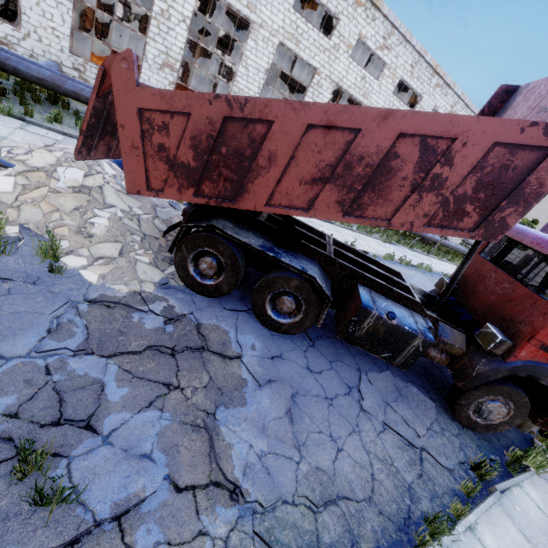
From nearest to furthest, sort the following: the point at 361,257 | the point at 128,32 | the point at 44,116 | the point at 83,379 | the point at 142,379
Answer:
1. the point at 83,379
2. the point at 142,379
3. the point at 361,257
4. the point at 44,116
5. the point at 128,32

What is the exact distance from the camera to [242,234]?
4711 millimetres

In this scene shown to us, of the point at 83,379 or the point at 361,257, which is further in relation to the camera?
the point at 361,257

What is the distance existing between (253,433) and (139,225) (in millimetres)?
4490

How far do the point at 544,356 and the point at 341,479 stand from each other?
12.7 feet

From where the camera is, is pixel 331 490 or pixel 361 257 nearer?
pixel 331 490

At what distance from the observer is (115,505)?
7.68 feet

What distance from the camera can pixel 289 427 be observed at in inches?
145

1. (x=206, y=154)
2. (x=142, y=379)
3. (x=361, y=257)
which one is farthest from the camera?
(x=361, y=257)

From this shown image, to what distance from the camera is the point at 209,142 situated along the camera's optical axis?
3.85 m

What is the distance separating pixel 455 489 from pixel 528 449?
2264mm

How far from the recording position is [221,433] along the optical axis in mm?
3252

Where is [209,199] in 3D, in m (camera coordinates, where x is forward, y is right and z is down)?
(4.19, -0.99, -1.13)

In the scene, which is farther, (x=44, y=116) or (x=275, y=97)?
(x=275, y=97)

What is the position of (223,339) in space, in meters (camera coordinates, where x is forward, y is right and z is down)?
(4.53, -0.83, 1.08)

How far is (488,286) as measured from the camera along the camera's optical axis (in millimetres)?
5660

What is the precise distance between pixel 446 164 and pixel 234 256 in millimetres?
3321

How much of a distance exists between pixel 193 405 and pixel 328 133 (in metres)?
3.90

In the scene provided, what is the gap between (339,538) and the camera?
2.94 meters

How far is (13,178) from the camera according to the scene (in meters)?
4.72

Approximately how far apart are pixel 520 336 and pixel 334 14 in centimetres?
1901

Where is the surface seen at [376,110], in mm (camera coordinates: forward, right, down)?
(3379, 1262, -2022)

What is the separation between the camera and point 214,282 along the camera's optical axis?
16.4ft
